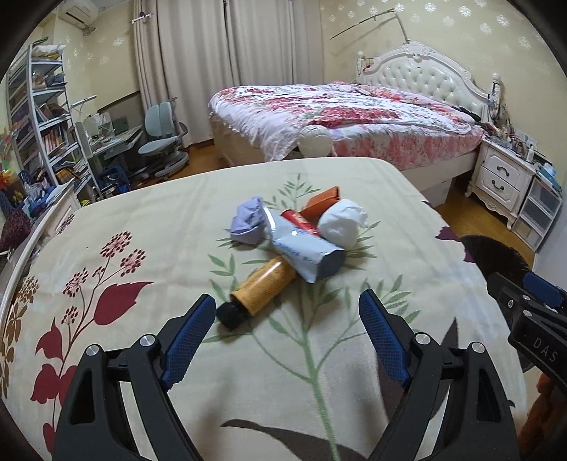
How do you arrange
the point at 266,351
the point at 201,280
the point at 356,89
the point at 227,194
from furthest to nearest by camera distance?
1. the point at 356,89
2. the point at 227,194
3. the point at 201,280
4. the point at 266,351

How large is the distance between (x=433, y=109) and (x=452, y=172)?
53.4 centimetres

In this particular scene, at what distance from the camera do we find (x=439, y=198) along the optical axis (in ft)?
3.979

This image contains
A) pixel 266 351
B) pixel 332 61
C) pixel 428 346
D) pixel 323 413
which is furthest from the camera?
pixel 332 61

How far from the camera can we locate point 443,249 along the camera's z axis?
7.63 inches

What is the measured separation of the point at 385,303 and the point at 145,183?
7.817ft

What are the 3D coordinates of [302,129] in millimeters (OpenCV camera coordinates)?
(47, -287, 525)

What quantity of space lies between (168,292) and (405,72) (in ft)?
8.936

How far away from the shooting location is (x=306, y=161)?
0.359 m

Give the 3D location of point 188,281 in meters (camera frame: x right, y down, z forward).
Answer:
(-0.089, 0.040, 0.186)

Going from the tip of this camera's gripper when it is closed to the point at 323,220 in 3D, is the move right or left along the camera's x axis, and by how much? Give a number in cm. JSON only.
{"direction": "right", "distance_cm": 3.1}

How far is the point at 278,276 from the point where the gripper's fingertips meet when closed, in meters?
0.030

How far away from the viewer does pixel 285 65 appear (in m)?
2.236

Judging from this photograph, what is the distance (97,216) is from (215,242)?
1.006 feet

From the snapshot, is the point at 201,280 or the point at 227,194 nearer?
the point at 201,280

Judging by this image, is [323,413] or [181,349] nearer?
[181,349]

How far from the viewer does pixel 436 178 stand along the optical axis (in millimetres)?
1003

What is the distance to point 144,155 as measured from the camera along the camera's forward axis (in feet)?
5.610

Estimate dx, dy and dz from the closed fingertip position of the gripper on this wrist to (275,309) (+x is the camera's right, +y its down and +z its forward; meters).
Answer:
(-0.007, 0.019, 0.031)

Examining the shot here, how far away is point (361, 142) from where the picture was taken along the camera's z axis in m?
0.620

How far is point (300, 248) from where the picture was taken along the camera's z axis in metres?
0.150

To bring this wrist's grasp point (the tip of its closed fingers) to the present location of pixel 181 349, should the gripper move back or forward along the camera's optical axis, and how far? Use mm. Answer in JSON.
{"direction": "back", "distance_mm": 55}

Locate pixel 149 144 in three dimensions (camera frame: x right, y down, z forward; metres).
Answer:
(-1.431, -0.986, 1.814)

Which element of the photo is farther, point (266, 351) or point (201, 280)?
point (201, 280)

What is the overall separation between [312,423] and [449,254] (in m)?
0.210

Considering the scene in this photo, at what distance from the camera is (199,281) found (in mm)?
185

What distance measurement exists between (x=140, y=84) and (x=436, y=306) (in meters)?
2.943
